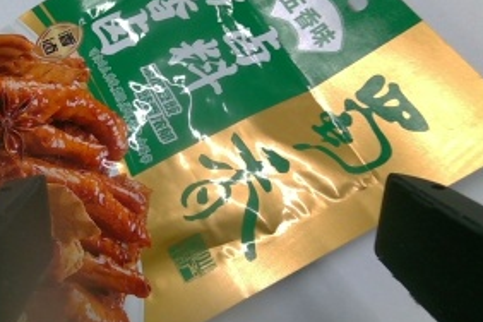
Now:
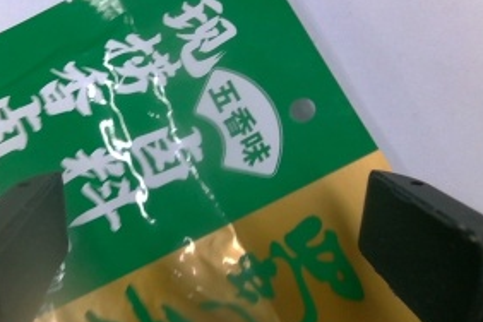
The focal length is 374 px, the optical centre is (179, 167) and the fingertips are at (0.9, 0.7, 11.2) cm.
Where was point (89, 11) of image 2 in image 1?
out of view
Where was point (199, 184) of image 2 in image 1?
[280, 62]
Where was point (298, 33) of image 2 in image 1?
out of view
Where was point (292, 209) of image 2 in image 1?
[358, 73]
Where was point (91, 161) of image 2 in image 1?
[193, 48]
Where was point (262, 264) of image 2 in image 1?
[340, 117]
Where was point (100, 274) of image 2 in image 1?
[209, 126]
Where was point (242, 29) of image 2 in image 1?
out of view
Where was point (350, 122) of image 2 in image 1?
[396, 5]
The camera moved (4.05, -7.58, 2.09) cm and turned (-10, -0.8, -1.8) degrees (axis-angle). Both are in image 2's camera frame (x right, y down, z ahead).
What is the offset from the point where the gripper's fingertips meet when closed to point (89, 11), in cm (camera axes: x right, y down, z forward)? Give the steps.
Match in image 1: out of view, so can't triangulate
Depth ~ 14.2 cm
Right of the camera = (x - centre x) * depth / focal length = (89 - 179) * 14.2 / 374 = -3.4 cm
Down from the camera = (y - centre y) * depth / focal length = (11 - 167) * 14.2 / 374 = -5.9 cm
From the fingertips = (right, down, depth) - fingertips = (-3.4, -5.9, 14.2) - (0.9, 0.7, 11.2) = (-4.3, -6.6, 3.0) cm
Between the fingers? no
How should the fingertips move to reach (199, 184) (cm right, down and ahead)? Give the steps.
Match in image 1: (280, 62)
Lens distortion: small
Without the rotation = (280, 62) rotated by (10, 0.8, 1.8) degrees = (297, -10)
Disparity in y = -10 - 184 = -194 px
Pixels from centre = -10 - 167 = -177 px
Depth = (focal length * move down - pixels from centre * move ahead) / disparity = (374 * (-7.58) - (-177) * 2.09) / (-194) = (-2834.92 - (-369.93)) / (-194) = -2464.99 / (-194) = 12.7 cm
Right of the camera = (x - centre x) * depth / focal length = (199 - 179) * 12.7 / 374 = 0.7 cm
Down from the camera = (y - centre y) * depth / focal length = (184 - 167) * 12.7 / 374 = 0.6 cm
From the fingertips = (right, down, depth) - fingertips = (0.7, 0.6, 12.7) - (0.9, 0.7, 11.2) = (-0.2, -0.1, 1.5) cm
Between the fingers? maybe
